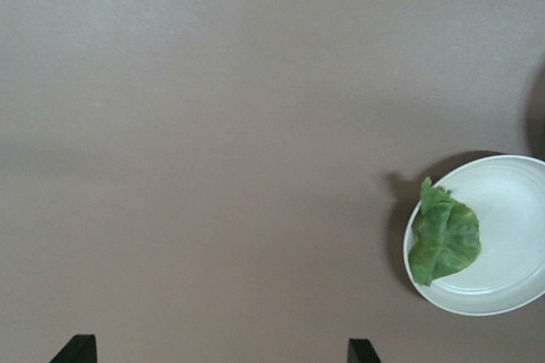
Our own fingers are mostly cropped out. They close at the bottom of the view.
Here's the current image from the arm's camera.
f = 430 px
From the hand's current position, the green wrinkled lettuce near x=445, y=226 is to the right.
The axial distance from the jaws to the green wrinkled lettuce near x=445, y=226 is 307 mm.
